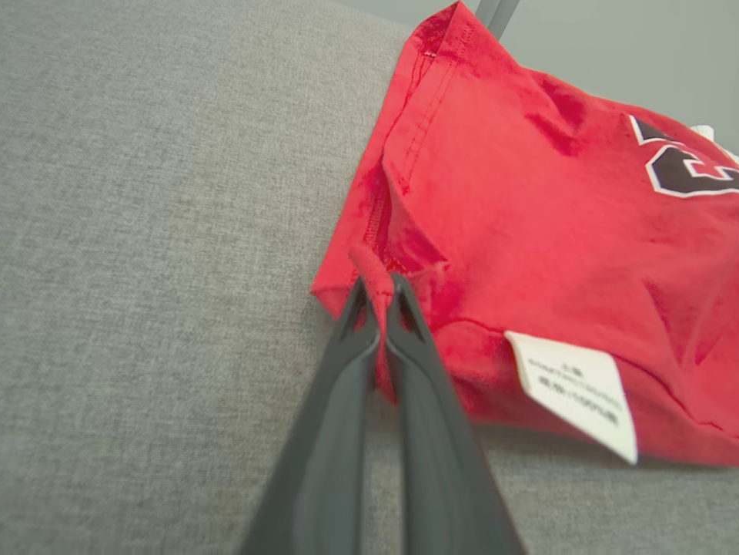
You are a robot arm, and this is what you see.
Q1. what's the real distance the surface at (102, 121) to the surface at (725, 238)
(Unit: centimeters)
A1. 26.0 cm

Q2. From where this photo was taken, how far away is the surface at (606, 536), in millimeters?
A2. 116 mm

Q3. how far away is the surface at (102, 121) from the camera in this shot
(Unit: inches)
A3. 5.5 in

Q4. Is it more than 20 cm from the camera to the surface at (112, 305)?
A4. no

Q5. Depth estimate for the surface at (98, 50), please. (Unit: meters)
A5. 0.163 m

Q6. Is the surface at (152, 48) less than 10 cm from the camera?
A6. no

